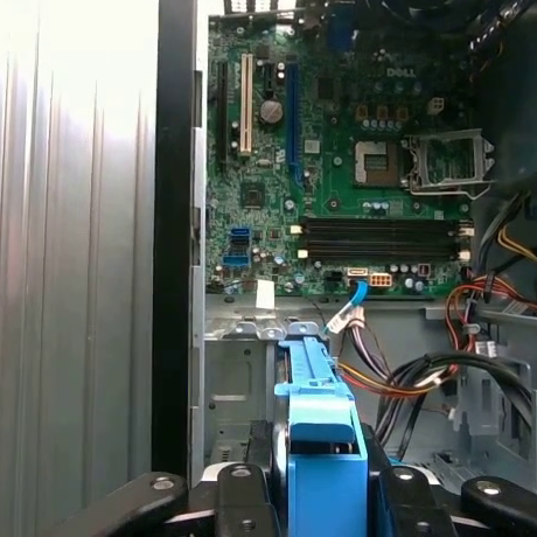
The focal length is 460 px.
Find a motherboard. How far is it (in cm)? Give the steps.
Position in the image: (342, 151)
Opposite edges: (341, 293), (347, 49)
Size in pixels = sqrt((347 - 341)**2 + (293 - 49)**2) = 244 px
Actual size ~ 21.8 cm
Distance = focal length * actual size / size in pixels = 460 * 21.8 / 244 = 41.1 cm
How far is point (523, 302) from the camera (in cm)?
37.0
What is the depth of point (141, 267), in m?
0.41
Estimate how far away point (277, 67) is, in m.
0.41
